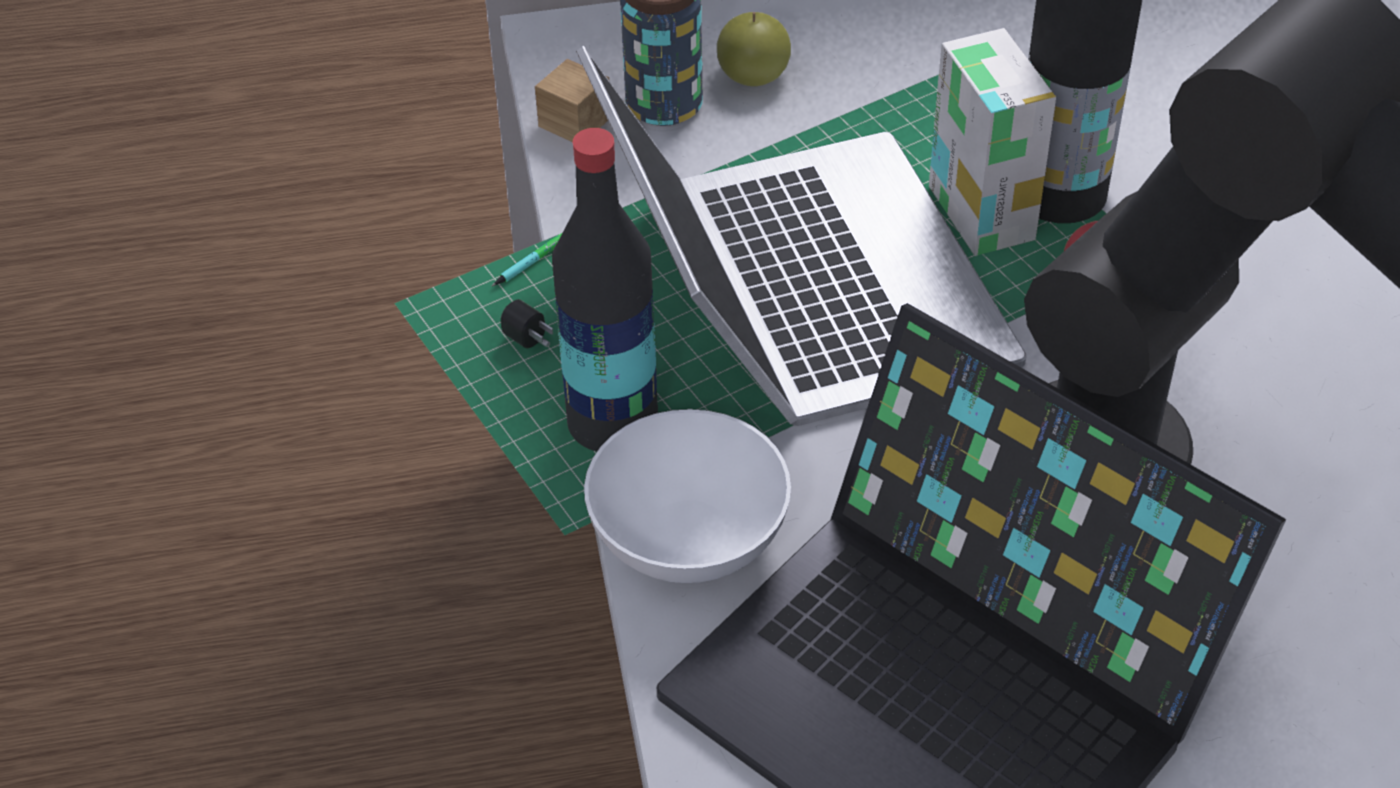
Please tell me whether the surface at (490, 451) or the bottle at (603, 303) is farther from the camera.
The surface at (490, 451).

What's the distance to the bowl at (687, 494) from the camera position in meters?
1.63 metres.

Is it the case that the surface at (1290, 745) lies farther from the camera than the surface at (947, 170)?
No.

